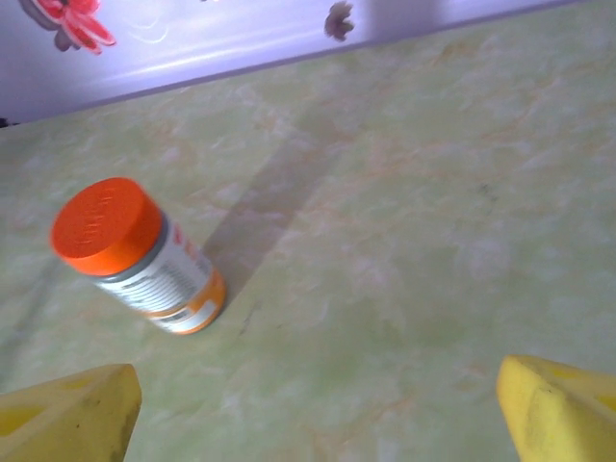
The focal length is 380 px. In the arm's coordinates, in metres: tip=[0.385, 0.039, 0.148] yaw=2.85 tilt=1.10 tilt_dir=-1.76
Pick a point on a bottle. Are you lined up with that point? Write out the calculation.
Bottle: at (112, 233)
Going straight down, the gripper lands at: (372, 450)
Error right in the picture ≈ -0.103 m
Error up in the picture ≈ 0.082 m
Picture right, in the arm's axes = (cos(yaw), sin(yaw)) = (cos(2.85), sin(2.85)) = (-0.958, 0.287)
Picture up, in the arm's axes = (-sin(yaw), cos(yaw)) = (-0.287, -0.958)
Move = error right · picture right + error up · picture up = -0.103 · (-0.958, 0.287) + 0.082 · (-0.287, -0.958) = (0.075, -0.108) m
New position = tip + move = (0.385, 0.039) + (0.075, -0.108) = (0.460, -0.069) m
Distance to move = √(0.075² + (-0.108)²) = 0.131 m
Lined up (within 0.02 m)? 0.131 ≥ 0.02, so no
